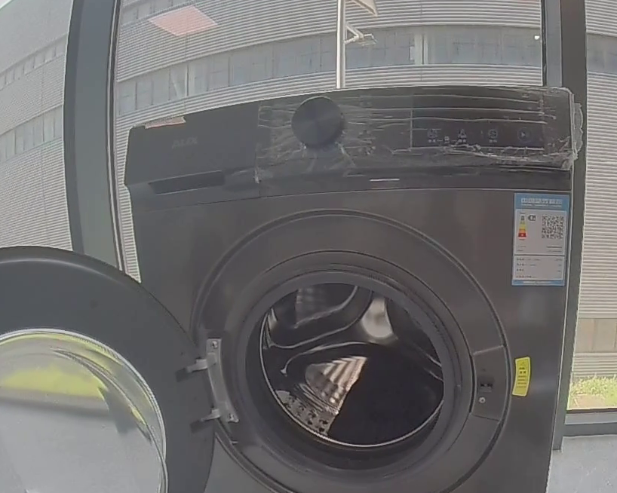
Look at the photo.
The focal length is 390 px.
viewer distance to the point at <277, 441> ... 56.3cm
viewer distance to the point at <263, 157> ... 50.2cm
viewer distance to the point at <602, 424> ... 87.4cm
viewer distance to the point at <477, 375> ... 44.9cm
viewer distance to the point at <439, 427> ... 47.3cm
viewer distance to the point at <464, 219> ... 43.3cm
